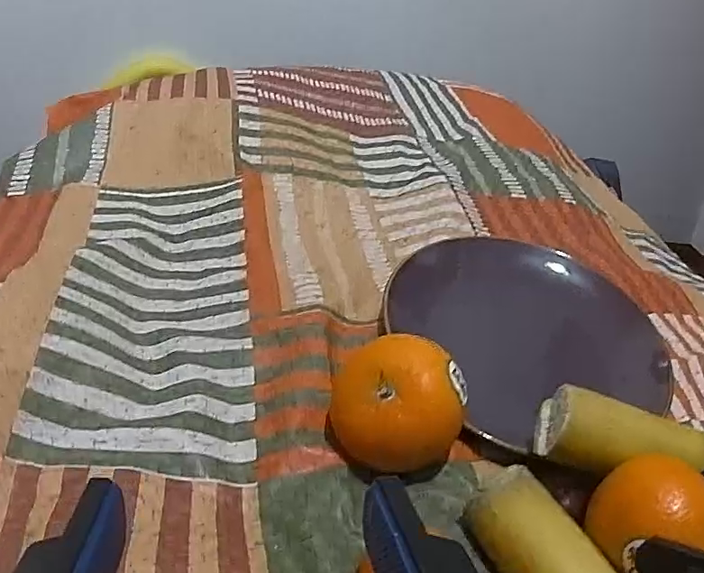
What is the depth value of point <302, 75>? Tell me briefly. The depth of point <302, 75> is 25.5 inches.
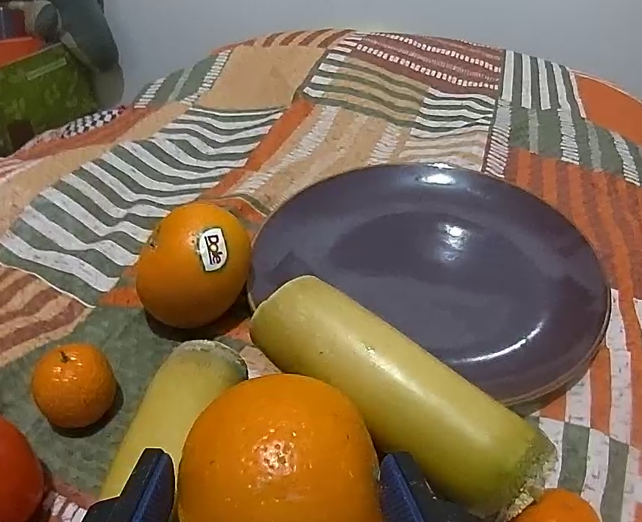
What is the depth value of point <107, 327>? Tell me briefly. The depth of point <107, 327> is 8.7 inches.
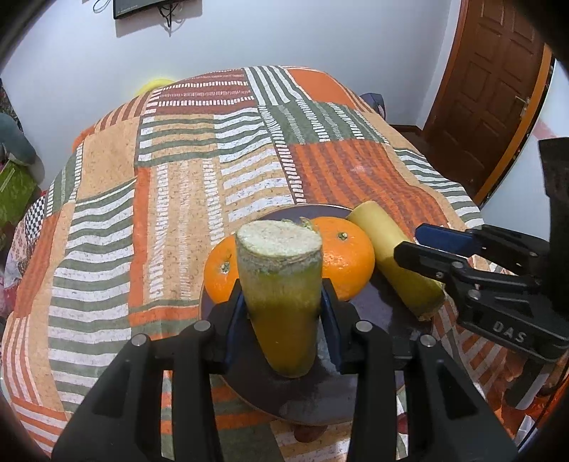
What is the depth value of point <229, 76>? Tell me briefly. The depth of point <229, 76> is 14.8 inches.
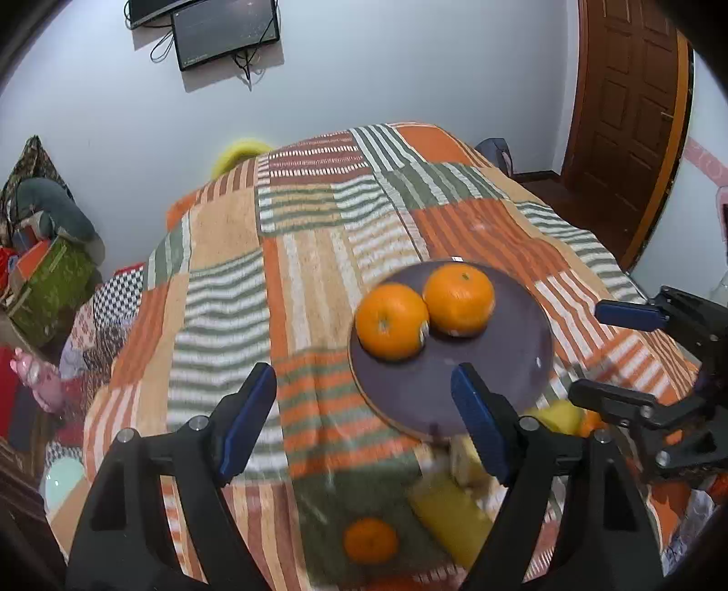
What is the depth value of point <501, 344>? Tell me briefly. The depth of point <501, 344> is 9.6 inches.
